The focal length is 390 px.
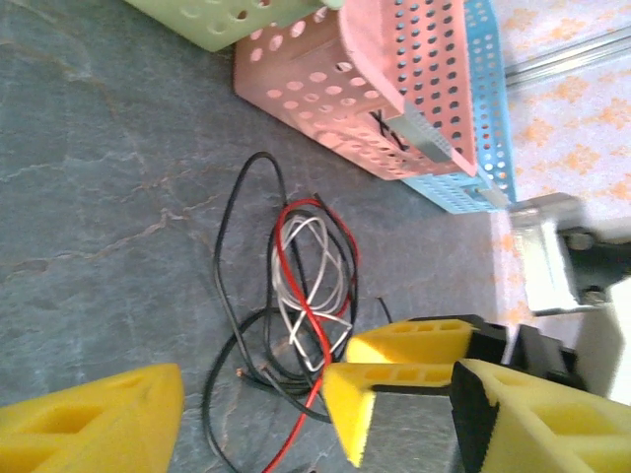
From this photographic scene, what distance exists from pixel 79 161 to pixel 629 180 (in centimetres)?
81.6

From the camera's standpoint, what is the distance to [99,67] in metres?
0.165

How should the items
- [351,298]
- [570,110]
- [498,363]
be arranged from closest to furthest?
[498,363] → [351,298] → [570,110]

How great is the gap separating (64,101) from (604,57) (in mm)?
874

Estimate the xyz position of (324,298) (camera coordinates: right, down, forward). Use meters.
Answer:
(0.010, 0.044, 0.279)

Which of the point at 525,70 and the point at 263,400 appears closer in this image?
the point at 263,400

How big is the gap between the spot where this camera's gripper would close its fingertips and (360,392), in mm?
59

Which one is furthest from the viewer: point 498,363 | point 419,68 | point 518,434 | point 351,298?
point 419,68

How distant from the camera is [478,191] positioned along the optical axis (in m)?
0.397

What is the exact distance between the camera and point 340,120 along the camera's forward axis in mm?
247

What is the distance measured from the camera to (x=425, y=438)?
0.440 ft

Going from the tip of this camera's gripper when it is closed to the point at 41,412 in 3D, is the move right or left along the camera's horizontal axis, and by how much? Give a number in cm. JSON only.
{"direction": "left", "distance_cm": 4.9}

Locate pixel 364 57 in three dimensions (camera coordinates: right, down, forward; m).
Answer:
(0.025, -0.085, 0.182)

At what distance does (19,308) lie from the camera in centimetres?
13.3

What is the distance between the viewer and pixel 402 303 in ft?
1.254

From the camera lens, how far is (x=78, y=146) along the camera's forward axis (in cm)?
15.4

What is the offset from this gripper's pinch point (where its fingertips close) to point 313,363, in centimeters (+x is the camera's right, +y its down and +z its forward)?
(0.0, 4.9, 16.5)

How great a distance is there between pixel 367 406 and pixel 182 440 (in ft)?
0.302

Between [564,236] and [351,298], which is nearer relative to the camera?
[564,236]

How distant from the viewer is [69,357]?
0.471ft

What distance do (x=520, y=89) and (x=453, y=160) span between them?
0.657 meters

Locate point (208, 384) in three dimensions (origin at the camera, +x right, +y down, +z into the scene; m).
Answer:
(-0.050, 0.073, 0.190)

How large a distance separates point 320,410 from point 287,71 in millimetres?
211

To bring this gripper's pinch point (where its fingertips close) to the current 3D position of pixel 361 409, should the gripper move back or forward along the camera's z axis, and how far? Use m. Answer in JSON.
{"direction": "forward", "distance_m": 0.050}

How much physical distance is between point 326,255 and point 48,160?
18.1 centimetres

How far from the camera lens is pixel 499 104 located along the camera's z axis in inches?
20.61

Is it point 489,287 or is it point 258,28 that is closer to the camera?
point 258,28
